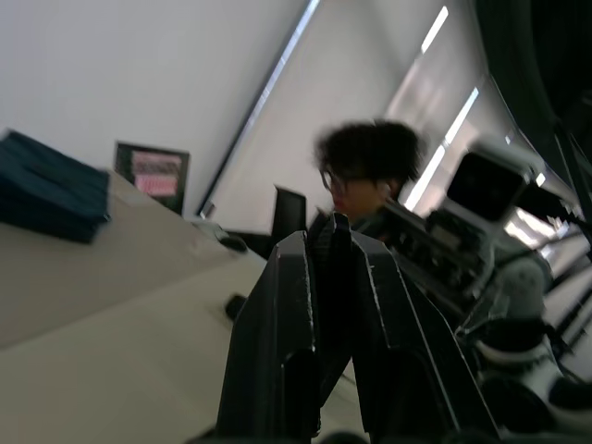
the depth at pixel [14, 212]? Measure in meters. 0.455 meters
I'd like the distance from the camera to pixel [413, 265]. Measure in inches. 8.7 inches
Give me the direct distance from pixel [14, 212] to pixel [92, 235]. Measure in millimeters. 95 millimeters
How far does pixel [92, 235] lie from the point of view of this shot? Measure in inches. 20.4 inches
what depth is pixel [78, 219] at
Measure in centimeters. 49.4 centimeters
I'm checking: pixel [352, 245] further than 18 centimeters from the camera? no
